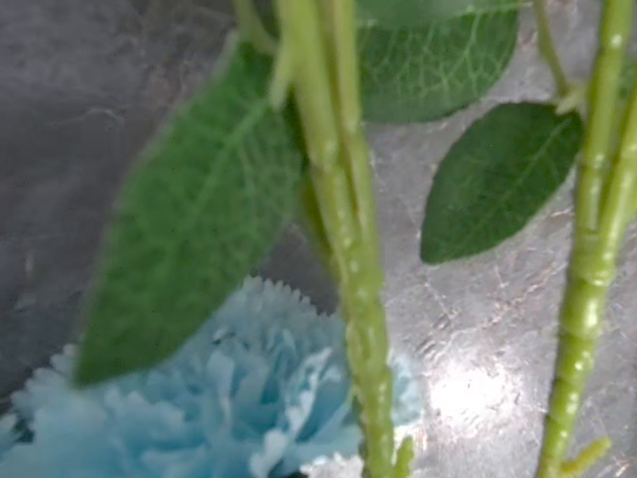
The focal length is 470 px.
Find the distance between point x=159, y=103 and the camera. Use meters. ~0.093 meters.
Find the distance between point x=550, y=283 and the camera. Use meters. ~0.122 meters.
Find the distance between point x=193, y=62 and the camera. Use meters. ~0.093 meters.
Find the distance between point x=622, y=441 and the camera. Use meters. ~0.141 meters.
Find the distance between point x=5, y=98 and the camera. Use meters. ~0.089 meters.
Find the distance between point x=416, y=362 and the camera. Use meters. ~0.117 meters.
